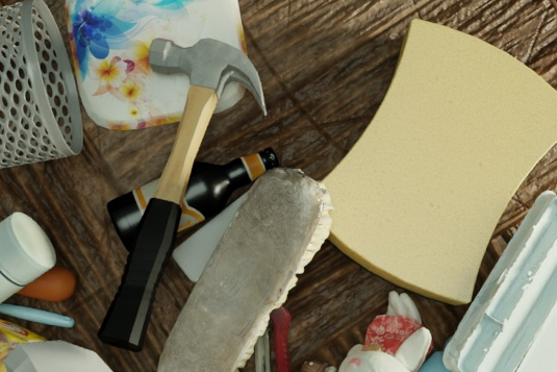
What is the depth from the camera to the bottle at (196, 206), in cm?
99.6
